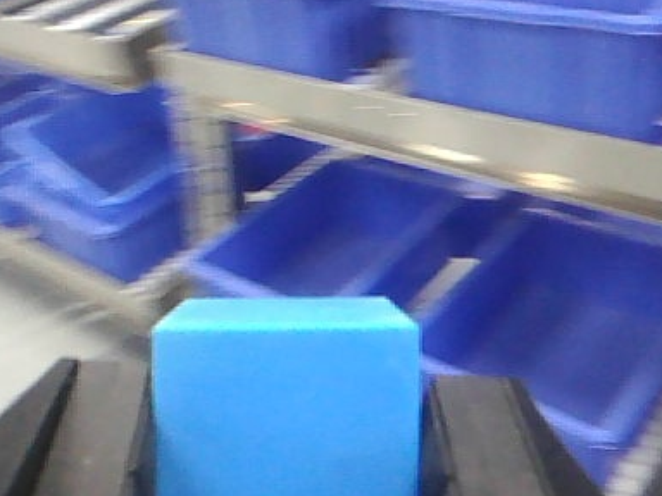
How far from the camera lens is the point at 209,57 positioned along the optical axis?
1315 mm

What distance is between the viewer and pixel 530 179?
3.445ft

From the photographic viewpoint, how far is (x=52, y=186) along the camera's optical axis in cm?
161.4

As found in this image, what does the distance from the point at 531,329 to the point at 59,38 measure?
96.4 cm

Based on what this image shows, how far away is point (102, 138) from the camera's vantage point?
1.848 meters

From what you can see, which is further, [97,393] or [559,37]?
[559,37]

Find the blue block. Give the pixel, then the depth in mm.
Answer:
(285, 443), 113 mm

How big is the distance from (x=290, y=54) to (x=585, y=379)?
0.680 metres

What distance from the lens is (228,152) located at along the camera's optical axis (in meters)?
1.525

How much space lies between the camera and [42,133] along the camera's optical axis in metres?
1.709

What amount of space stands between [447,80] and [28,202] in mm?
980

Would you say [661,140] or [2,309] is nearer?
[661,140]

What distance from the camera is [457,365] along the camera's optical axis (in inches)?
55.00

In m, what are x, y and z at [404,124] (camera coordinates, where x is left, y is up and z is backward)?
(-0.096, 0.163, -1.138)

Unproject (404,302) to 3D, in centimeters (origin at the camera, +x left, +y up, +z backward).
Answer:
(-12.3, -9.2, -146.2)

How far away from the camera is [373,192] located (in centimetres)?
167.7

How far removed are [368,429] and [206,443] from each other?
0.021 m

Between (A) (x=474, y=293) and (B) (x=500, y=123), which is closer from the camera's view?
(B) (x=500, y=123)
